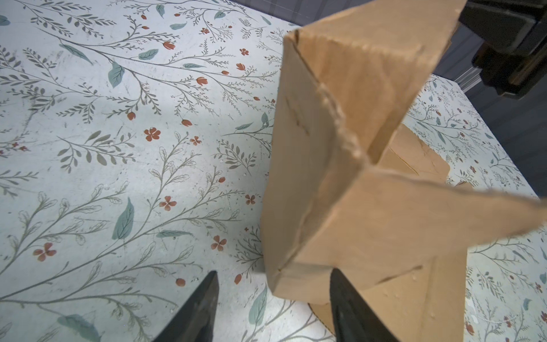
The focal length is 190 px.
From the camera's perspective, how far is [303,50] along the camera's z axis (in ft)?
0.230

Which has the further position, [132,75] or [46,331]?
[132,75]

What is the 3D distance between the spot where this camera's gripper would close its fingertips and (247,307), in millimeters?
105

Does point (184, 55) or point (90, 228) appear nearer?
point (90, 228)

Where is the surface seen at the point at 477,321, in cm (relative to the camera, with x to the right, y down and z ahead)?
(26.6, 18.3, 25.0)

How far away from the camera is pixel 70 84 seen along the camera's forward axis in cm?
20.9

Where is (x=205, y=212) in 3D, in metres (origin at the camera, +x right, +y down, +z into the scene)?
(-0.071, 0.040, 0.198)

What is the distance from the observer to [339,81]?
0.067 meters

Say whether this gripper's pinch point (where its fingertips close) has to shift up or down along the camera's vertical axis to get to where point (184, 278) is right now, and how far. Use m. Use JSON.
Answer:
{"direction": "down", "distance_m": 0.037}

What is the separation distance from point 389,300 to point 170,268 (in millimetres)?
227

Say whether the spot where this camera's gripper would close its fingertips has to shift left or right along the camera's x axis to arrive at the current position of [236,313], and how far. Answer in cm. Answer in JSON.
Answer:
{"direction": "left", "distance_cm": 3.2}

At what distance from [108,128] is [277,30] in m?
0.355

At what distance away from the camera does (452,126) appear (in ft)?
1.579

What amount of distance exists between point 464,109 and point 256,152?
26.12 inches

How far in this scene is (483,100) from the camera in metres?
0.634

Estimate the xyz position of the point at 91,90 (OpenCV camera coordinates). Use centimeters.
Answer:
(-20.3, -8.4, 21.3)

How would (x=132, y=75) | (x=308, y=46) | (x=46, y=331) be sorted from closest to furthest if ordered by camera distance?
1. (x=308, y=46)
2. (x=46, y=331)
3. (x=132, y=75)

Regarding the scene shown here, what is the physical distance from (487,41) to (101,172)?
0.340 metres

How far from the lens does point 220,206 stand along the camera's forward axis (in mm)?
205

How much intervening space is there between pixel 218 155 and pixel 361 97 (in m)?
0.192

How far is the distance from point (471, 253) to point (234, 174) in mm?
385

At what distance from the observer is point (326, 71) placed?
6.9 centimetres

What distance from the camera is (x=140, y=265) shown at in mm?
162

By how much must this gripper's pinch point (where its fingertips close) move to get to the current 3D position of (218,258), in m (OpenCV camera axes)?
(-0.052, 0.027, 0.089)

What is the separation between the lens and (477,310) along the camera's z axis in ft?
0.844

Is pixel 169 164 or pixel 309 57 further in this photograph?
pixel 169 164

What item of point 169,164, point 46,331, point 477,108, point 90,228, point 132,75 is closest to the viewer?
point 46,331
